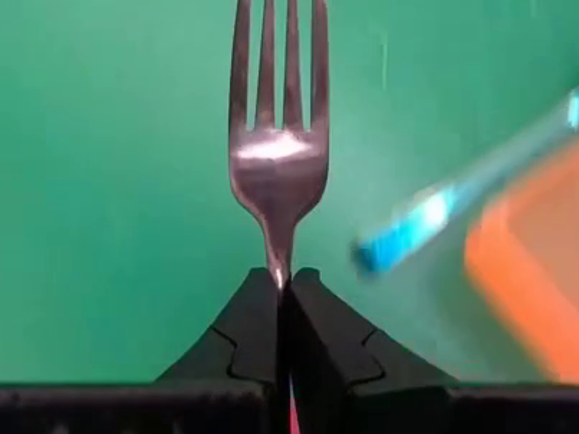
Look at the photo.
1. Could you work out the distance between pixel (209, 9) and pixel (306, 190)? (Unit: inches) Tell me briefly.
Just about 8.0 inches.
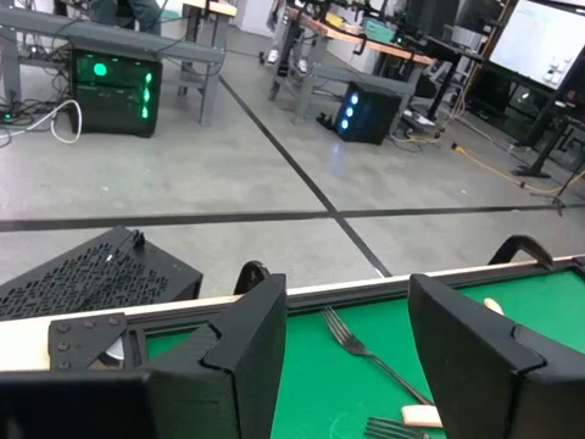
2. Could you work out the distance between pixel (339, 117) and pixel (282, 232)? (Unit: inches) Tell me briefly.
Just about 65.0 inches.
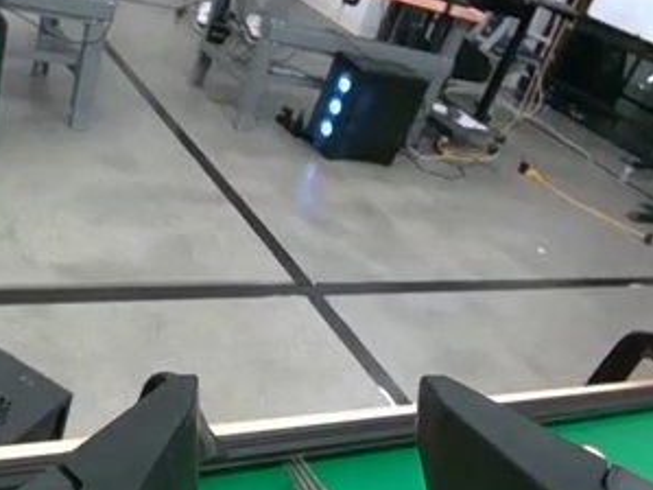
3. Could you work out the distance between pixel (313, 33) and pixel (285, 364)? (Unit: inches) Tell me briefly.
Just about 71.7 inches.
